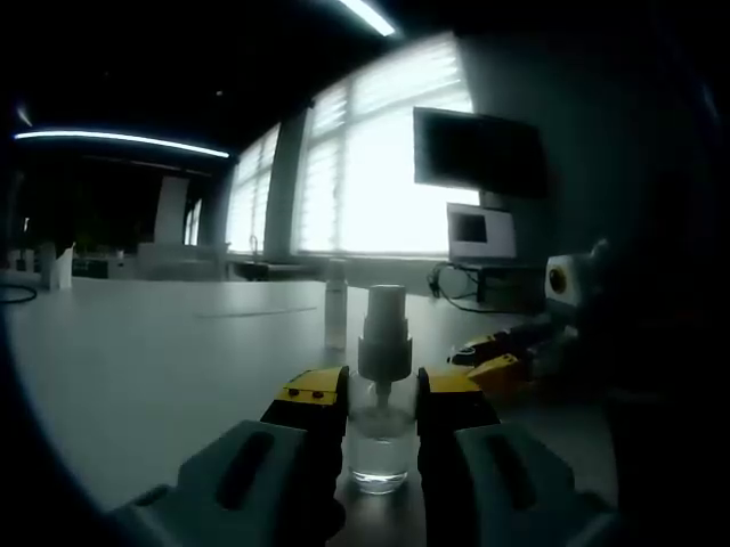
The image puts the spot at pixel (x=413, y=262) at a depth of 149 centimetres.
The camera is separated from the spot at pixel (x=242, y=190) by 340 centimetres.
The camera is separated from the spot at pixel (x=545, y=421) by 12 centimetres.
Looking at the spot at pixel (x=415, y=259) and the spot at pixel (x=362, y=466), the one further back is the spot at pixel (x=415, y=259).
